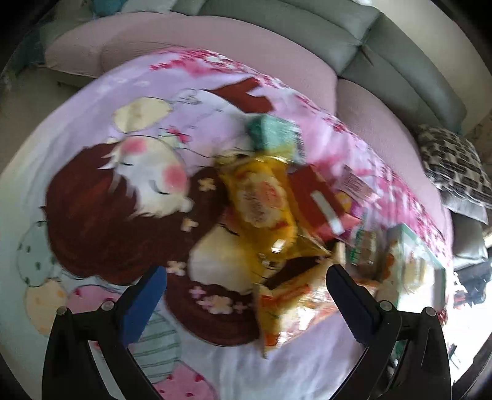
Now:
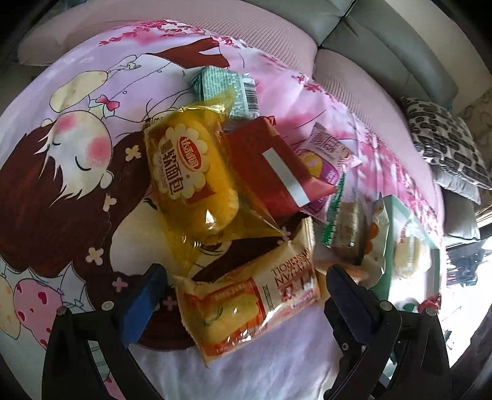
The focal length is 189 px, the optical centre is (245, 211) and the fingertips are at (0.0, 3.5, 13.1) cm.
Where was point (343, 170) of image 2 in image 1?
[365, 206]
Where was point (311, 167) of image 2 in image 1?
[344, 205]
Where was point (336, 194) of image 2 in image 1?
[360, 224]
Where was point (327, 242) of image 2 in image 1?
[353, 261]
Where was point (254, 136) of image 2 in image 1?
[305, 181]
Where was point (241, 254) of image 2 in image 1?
[290, 270]
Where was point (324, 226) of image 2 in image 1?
[351, 249]
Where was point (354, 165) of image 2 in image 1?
[373, 200]
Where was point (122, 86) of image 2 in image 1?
[190, 120]
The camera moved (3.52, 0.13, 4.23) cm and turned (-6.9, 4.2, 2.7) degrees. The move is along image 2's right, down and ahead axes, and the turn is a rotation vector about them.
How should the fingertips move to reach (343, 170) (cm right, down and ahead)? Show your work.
Same point in image 1: (365, 206)
Lens distortion: too large to triangulate
Depth ~ 14.3 cm
Right of the camera ~ 8.3 cm
Down from the camera ~ -3.5 cm
From the fingertips = (right, down, depth) - fingertips = (8.3, -3.5, 14.3) - (0.0, 3.5, 13.1) = (8.3, -7.0, 1.2) cm
If I closed now, would that point be between the fingertips? no
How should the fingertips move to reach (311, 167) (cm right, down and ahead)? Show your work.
Same point in image 1: (344, 205)
Lens distortion: too large to triangulate
Depth ~ 13.5 cm
Right of the camera ~ 5.0 cm
Down from the camera ~ -3.4 cm
From the fingertips = (right, down, depth) - fingertips = (5.0, -3.4, 13.5) - (0.0, 3.5, 13.1) = (5.0, -6.9, 0.4) cm
If I closed now, would that point be between the fingertips? no
